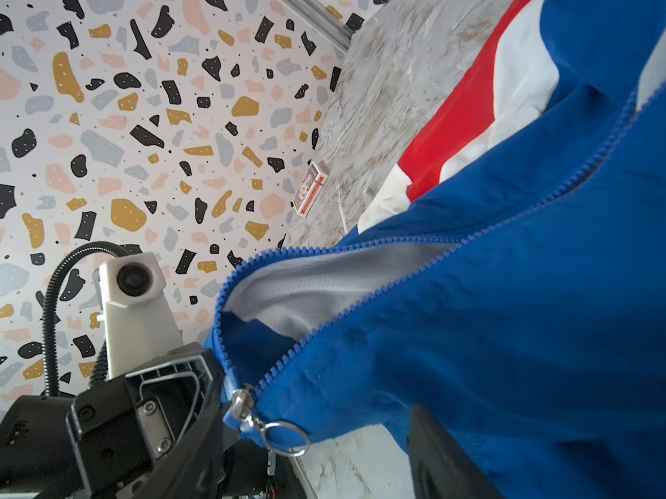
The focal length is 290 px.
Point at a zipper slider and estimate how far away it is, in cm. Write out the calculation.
Location: (241, 396)
Opposite edges: (231, 393), (302, 454)
Size in pixels = sqrt((302 - 231)**2 + (454 - 393)**2) = 94 px
True size ~ 3.7 cm
Depth = focal length * true size / size in pixels = 290 * 3.7 / 94 = 11.4 cm
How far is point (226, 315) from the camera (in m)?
0.138
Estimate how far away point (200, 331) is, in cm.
65.6
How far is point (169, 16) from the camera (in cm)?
56.7
